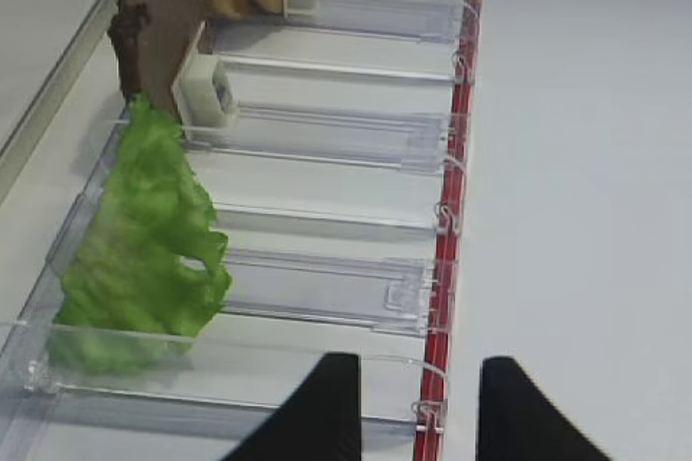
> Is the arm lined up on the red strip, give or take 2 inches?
no
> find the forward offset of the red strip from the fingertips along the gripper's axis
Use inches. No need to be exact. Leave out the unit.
8
